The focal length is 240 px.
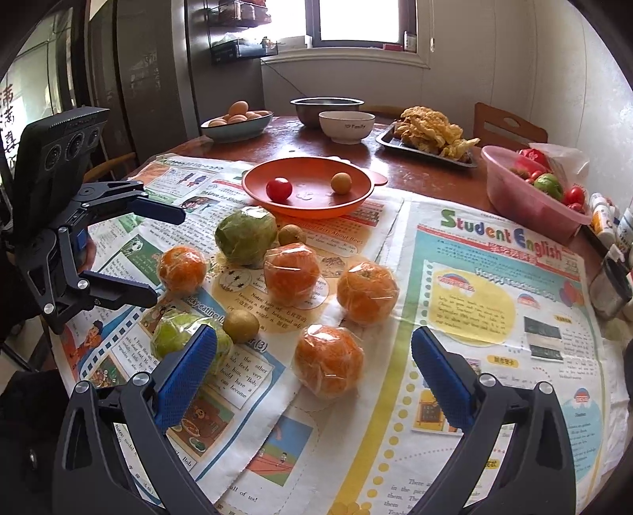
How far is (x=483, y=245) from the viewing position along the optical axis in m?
0.213

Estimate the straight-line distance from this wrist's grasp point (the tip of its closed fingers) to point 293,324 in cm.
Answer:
3.7

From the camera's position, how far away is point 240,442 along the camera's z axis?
104 mm

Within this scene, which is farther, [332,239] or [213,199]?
[213,199]

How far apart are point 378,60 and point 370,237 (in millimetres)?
1222

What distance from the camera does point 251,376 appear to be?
0.442 ft

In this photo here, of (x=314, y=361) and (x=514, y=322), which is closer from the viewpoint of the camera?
(x=314, y=361)

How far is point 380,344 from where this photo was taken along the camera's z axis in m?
0.148

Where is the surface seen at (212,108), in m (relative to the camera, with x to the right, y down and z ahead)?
(-0.447, -0.675, 0.852)

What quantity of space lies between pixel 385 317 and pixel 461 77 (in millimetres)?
1348

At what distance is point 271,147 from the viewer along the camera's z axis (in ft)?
1.464

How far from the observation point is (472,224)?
0.231 meters

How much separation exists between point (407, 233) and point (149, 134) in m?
1.214

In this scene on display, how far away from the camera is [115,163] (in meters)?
0.807

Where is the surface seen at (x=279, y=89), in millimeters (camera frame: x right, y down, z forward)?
(-195, -983, 1125)

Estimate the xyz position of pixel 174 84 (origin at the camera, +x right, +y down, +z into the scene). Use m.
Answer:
(-0.536, -0.680, 0.630)

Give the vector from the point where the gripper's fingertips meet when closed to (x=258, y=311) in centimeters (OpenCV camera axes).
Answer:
(-4.1, 0.0, 4.1)

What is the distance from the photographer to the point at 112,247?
0.232m

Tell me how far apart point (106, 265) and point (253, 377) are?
0.752 ft

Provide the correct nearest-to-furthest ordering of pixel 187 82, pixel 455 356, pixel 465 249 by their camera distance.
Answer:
pixel 455 356
pixel 465 249
pixel 187 82

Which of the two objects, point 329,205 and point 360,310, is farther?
point 329,205

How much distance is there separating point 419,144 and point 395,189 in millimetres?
212

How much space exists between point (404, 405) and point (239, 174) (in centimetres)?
35.1

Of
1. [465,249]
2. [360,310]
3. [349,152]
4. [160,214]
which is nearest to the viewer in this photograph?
[360,310]

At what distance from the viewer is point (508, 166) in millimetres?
294

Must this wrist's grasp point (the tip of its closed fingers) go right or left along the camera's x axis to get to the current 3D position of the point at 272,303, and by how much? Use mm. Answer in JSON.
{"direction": "left", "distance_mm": 31}

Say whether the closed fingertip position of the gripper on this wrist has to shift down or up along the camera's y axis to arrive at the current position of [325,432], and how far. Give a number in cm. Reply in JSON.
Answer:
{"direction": "down", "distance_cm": 5.8}
